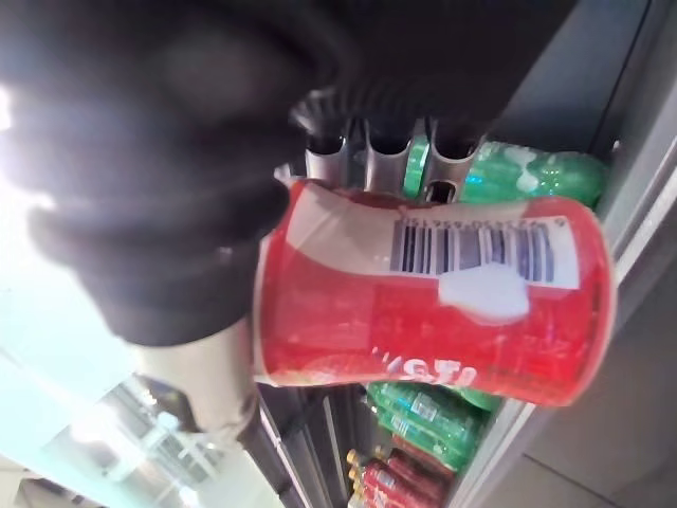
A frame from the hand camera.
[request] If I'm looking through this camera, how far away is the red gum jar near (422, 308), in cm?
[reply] 8.5 cm
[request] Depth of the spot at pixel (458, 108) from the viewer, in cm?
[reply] 6.8 cm
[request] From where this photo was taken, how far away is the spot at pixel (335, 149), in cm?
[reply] 12.4 cm
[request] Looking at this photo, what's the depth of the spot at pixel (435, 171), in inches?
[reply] 4.9 in
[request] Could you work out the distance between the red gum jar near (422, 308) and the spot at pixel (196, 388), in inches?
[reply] 2.3 in
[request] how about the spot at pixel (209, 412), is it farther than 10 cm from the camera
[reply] no
